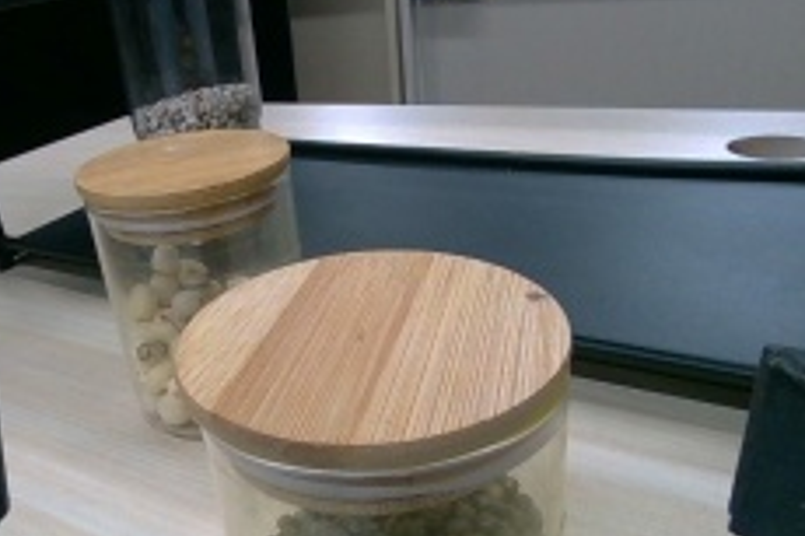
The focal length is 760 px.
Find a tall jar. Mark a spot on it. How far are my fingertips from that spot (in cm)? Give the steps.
Where the fingertips would meet: at (353, 360), depth ≈ 11.2 cm
Tall jar: at (187, 197), depth ≈ 23.5 cm
Ahead = object depth − fingertip depth = 23.5 − 11.2 = 12.3 cm
Right of the fingertips ≈ -4.2 cm
Down from the fingertips ≈ -4.3 cm
Distance = √(ahead² + right² + down²) = √(12.3² + (-4.2)² + (-4.3)²) = 13.7 cm
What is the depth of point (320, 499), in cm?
13.1
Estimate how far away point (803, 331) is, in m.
0.276
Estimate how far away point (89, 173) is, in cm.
26.4
